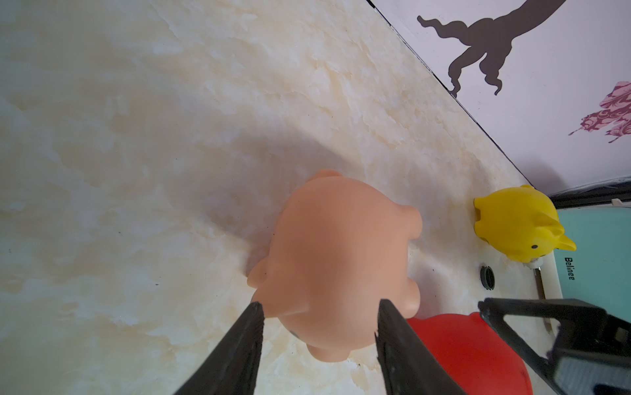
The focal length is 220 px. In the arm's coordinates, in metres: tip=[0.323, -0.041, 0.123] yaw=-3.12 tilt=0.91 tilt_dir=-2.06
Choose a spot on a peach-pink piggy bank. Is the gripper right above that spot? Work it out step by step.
Peach-pink piggy bank: at (334, 266)
Going straight down, the gripper lands at: (291, 304)
Error right in the picture ≈ 0.020 m
Error up in the picture ≈ 0.018 m
Picture right, in the arm's axes = (cos(yaw), sin(yaw)) = (cos(-3.12), sin(-3.12)) = (-1.000, -0.022)
Picture up, in the arm's axes = (-sin(yaw), cos(yaw)) = (0.022, -1.000)
Move = error right · picture right + error up · picture up = 0.020 · (-1.000, -0.022) + 0.018 · (0.022, -1.000) = (-0.020, -0.018) m
Goal = tip + move = (0.323, -0.041) + (-0.020, -0.018) = (0.303, -0.059) m
Length of the move = √((-0.020)² + (-0.018)²) = 0.027 m
Lined up (within 0.02 m)? 0.027 ≥ 0.02, so no
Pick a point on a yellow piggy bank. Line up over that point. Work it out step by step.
Yellow piggy bank: at (518, 225)
Going straight down, the gripper lands at: (291, 304)
Error right in the picture ≈ 0.396 m
Error up in the picture ≈ 0.066 m
Picture right, in the arm's axes = (cos(yaw), sin(yaw)) = (cos(-3.12), sin(-3.12)) = (-1.000, -0.022)
Picture up, in the arm's axes = (-sin(yaw), cos(yaw)) = (0.022, -1.000)
Move = error right · picture right + error up · picture up = 0.396 · (-1.000, -0.022) + 0.066 · (0.022, -1.000) = (-0.395, -0.075) m
Goal = tip + move = (0.323, -0.041) + (-0.395, -0.075) = (-0.072, -0.116) m
Length of the move = √((-0.395)² + (-0.075)²) = 0.402 m
Lined up before the move (within 0.02 m)? 0.402 ≥ 0.02, so no
